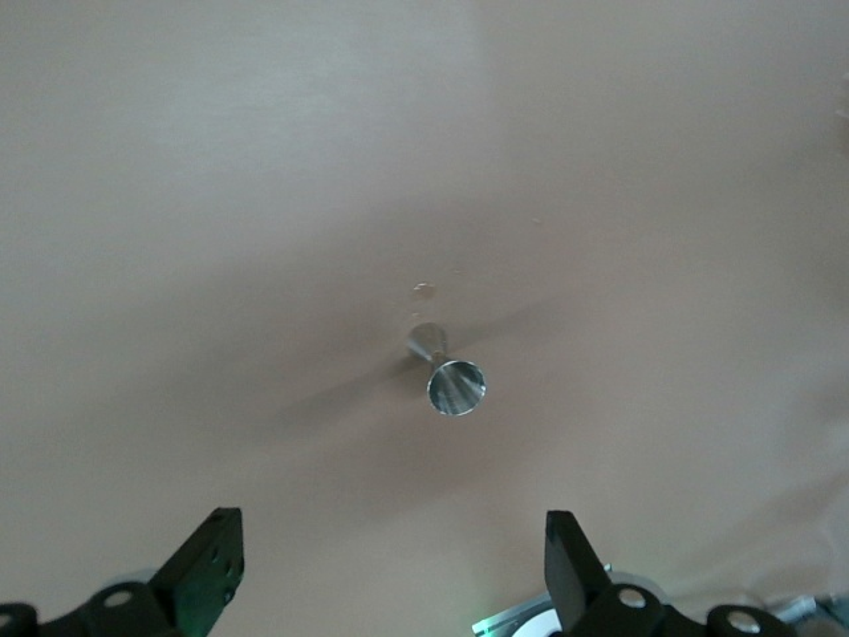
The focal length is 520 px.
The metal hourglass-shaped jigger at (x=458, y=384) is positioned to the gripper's right.
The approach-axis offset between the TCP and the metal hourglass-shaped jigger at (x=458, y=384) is 25.2 cm.
